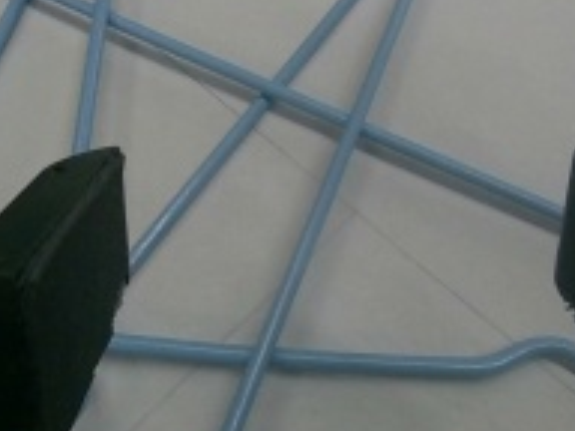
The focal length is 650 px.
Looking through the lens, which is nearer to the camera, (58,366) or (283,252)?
(58,366)

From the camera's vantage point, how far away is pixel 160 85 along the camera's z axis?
20.1 cm

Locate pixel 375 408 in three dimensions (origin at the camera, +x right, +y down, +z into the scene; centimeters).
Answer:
(2.1, 4.6, 16.1)

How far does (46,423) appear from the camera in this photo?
0.235ft

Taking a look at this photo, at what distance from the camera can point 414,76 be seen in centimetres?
20.6

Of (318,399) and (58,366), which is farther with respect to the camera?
(318,399)

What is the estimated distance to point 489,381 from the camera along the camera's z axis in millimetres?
165

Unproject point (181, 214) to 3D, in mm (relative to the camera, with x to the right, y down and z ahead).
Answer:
(-30, -1, 182)

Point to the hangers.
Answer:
(271, 91)

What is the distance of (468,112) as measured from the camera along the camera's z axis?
0.200 m

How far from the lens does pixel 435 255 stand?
179 millimetres

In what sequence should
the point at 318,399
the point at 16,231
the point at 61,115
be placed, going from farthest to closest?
1. the point at 61,115
2. the point at 318,399
3. the point at 16,231

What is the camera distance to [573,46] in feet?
0.698

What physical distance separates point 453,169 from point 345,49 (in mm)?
54

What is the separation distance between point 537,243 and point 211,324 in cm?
9.1

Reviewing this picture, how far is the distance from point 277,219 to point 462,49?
0.287 ft

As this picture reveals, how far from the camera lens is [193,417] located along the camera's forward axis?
0.523 feet

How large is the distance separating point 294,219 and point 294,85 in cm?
4.7
